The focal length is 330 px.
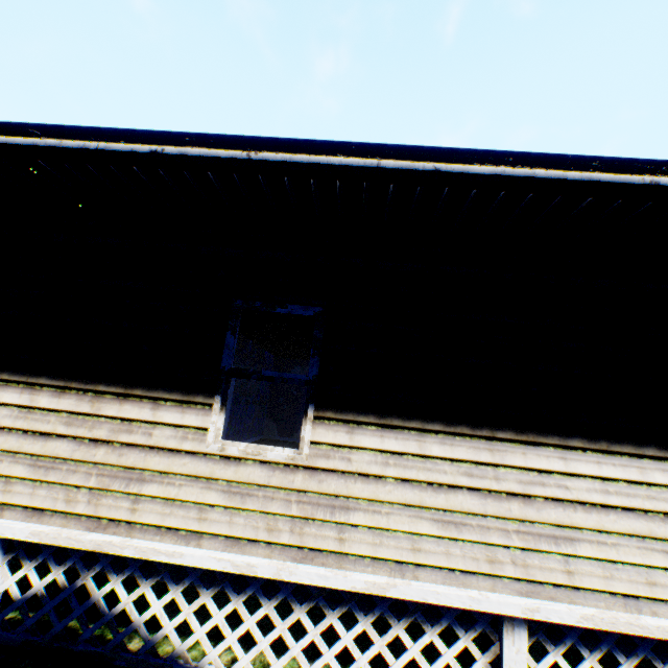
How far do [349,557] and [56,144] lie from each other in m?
4.39

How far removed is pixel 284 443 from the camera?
1223 centimetres

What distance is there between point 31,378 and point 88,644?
2.67 metres

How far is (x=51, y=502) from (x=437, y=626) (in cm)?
389

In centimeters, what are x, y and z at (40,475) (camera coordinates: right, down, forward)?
(-299, 144, 340)

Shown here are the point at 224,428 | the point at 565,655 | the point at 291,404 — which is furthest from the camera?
the point at 291,404

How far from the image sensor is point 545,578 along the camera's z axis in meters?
2.99

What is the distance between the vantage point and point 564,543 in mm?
3041

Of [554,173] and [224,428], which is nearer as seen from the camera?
[554,173]

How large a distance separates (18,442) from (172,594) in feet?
7.34

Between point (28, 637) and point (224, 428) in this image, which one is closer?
point (28, 637)

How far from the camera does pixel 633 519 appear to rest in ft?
10.0

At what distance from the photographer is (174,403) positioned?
3486 mm

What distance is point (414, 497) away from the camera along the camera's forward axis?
125 inches

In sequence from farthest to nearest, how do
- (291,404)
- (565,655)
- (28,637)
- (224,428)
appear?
(291,404)
(224,428)
(565,655)
(28,637)

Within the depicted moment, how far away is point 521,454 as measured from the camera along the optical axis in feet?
10.6

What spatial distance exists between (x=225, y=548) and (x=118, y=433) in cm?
159

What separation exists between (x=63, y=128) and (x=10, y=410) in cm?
290

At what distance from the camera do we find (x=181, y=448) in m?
3.39

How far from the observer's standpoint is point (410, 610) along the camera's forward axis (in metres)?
3.07

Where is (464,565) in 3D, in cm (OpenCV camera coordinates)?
(119, 211, 304)

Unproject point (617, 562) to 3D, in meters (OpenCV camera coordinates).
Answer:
(2.54, 2.04, 2.99)

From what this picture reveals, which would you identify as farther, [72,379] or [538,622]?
[72,379]
